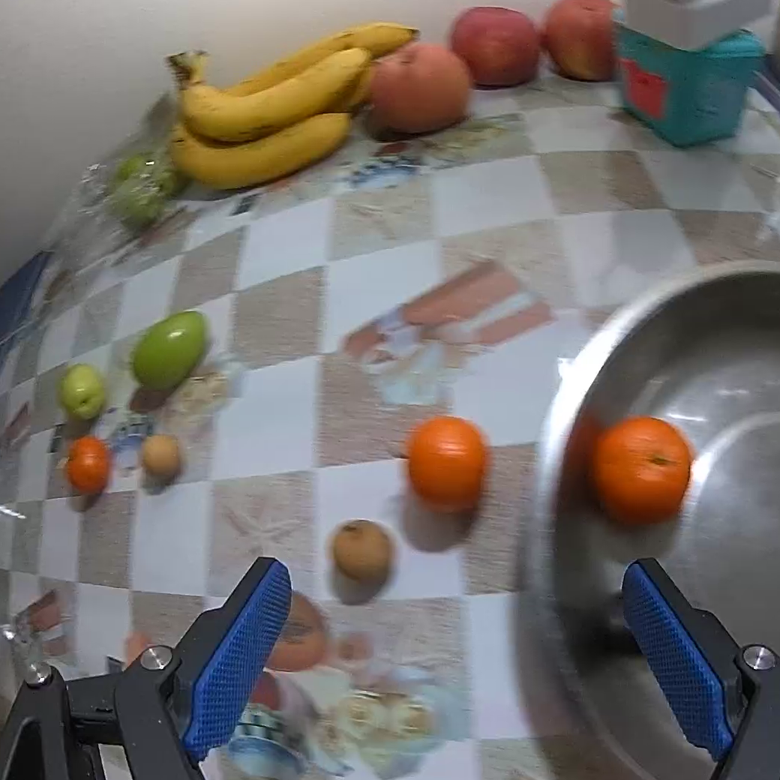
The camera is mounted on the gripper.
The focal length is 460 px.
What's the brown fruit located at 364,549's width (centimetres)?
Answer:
around 2.6 cm
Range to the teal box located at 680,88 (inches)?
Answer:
around 7.4 in
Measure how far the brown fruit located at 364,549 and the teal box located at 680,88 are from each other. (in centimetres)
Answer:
around 30.1 cm
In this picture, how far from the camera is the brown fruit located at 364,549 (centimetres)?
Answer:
around 17.0 cm
